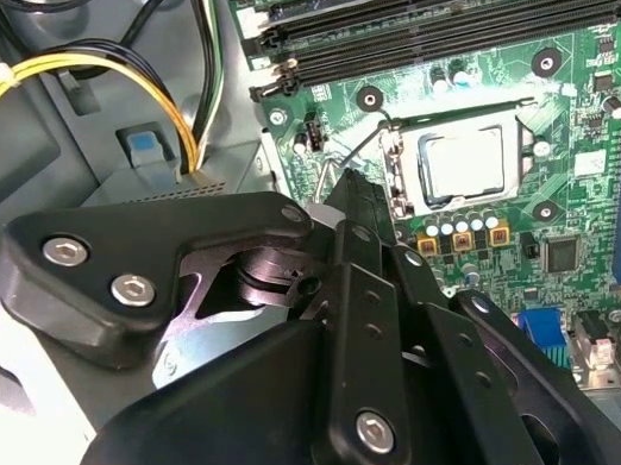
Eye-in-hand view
**how far between the small flat square silver-topped cpu located at (465, 164) and the point at (204, 407)**
18.6 cm

**camera to the small flat square silver-topped cpu located at (465, 164) distance pls**
21.9 cm

**The point at (426, 308) is it farther from camera than the point at (307, 428)?**
yes

**Estimate how far from the lens the point at (242, 4) is.**
19.5 cm

**nearer the camera? the point at (537, 87) or the point at (111, 110)**
the point at (537, 87)

**How far is the point at (204, 407) from me, looking through this camera?**
6.3 cm

**Range to the point at (499, 383)?**
8.5 cm

